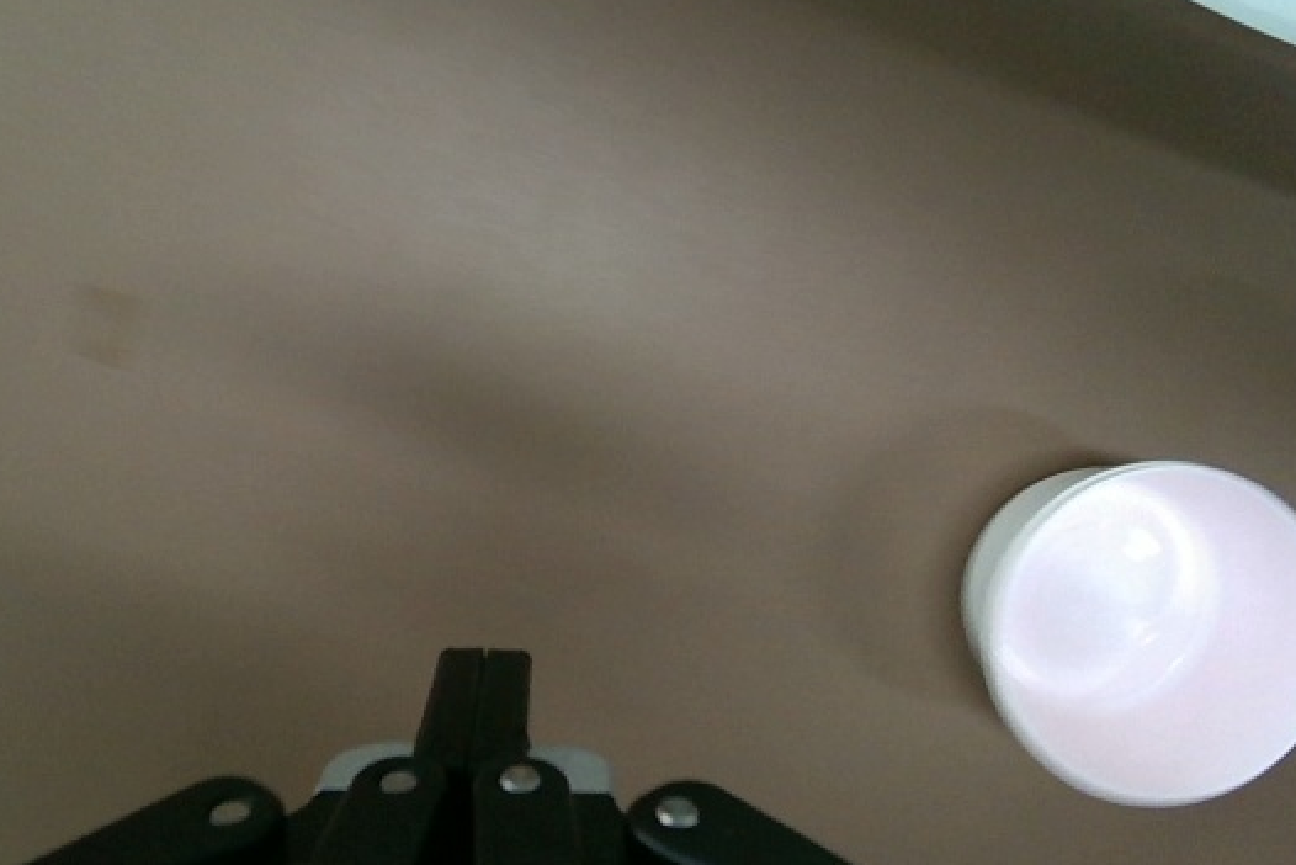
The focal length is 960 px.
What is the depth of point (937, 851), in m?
0.388
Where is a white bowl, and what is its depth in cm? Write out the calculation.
Position in the image: (1139, 597)
Endpoints: (1143, 464), (1143, 804)
Apparent size = 804 - 464 = 340 px
Actual size ≈ 13.0 cm
Distance = focal length × actual size / apparent size = 960 × 13.0 / 340 = 36.7 cm
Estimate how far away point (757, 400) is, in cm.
37.1
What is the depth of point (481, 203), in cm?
36.4
